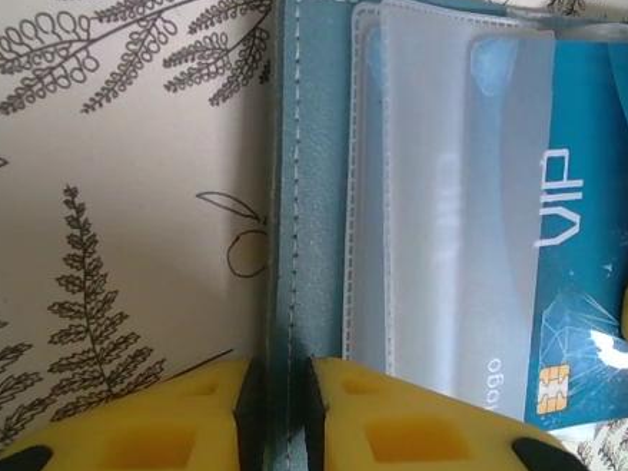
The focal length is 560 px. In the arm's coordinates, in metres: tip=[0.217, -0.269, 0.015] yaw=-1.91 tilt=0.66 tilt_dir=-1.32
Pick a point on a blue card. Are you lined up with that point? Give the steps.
Blue card: pixel (592, 208)
Where the gripper would land if lowered straight down: (280, 382)
Offset right in the image ≈ 0.073 m
Offset up in the image ≈ 0.024 m
Image right, in the arm's axes = (cos(yaw), sin(yaw)) = (cos(-1.91), sin(-1.91)) = (-0.333, -0.943)
Image up, in the arm's axes = (-sin(yaw), cos(yaw)) = (0.943, -0.333)
Move = offset right · image right + offset up · image up = 0.073 · (-0.333, -0.943) + 0.024 · (0.943, -0.333) = (-0.002, -0.077) m
Goal = tip + move = (0.217, -0.269) + (-0.002, -0.077) = (0.215, -0.346) m
Length of the move = √((-0.002)² + (-0.077)²) = 0.077 m
Lined up (within 0.02 m)? 0.077 ≥ 0.02, so no
